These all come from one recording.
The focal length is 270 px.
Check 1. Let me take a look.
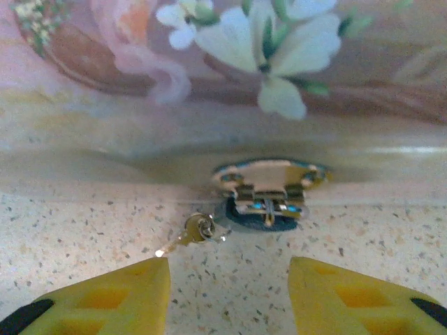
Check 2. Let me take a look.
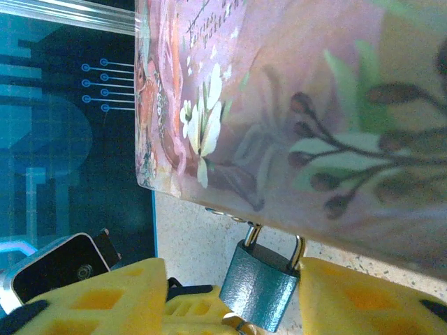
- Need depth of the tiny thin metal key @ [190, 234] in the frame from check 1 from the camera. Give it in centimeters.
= 12.7
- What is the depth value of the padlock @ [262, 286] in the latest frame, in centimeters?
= 9.2
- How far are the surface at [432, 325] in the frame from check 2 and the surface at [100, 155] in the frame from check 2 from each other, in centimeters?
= 65.5
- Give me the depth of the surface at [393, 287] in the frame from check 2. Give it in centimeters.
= 6.8
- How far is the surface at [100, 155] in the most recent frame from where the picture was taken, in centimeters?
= 62.0
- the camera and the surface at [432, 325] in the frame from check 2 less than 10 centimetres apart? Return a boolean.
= true
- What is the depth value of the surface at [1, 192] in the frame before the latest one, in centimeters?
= 14.3
